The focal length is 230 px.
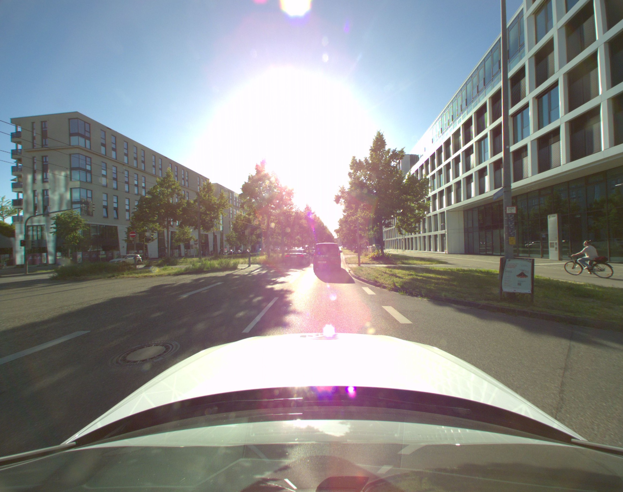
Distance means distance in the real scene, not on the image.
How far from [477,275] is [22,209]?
6666 centimetres

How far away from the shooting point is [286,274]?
12551 mm

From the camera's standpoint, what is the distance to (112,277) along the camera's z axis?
12817 millimetres

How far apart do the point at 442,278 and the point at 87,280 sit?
1761 cm

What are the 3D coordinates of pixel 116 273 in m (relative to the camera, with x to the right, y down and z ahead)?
(-11.33, 1.60, 13.23)

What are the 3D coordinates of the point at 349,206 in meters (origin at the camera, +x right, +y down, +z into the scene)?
(3.29, -3.78, 23.07)

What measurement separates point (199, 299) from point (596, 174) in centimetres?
2638

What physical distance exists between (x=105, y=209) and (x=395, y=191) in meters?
52.2

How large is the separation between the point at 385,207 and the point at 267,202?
10.5 m

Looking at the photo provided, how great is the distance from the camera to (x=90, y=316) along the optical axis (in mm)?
5340

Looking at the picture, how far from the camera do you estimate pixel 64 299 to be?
7177 millimetres

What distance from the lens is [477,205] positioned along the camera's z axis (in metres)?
31.1

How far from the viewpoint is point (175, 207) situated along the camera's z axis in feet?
76.1

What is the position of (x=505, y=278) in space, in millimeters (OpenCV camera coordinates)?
(4904, 877, 6044)

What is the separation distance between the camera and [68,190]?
129 feet

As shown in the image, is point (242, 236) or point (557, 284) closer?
point (557, 284)

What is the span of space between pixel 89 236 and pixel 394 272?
3405cm

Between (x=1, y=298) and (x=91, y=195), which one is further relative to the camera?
(x=91, y=195)

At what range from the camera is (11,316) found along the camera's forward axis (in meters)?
5.51

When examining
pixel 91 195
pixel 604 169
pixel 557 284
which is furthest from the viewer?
pixel 91 195

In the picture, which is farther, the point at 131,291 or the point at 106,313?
the point at 131,291

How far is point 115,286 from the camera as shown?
956 centimetres

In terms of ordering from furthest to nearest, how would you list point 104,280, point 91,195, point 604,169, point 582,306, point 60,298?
point 91,195 > point 604,169 > point 104,280 > point 60,298 > point 582,306
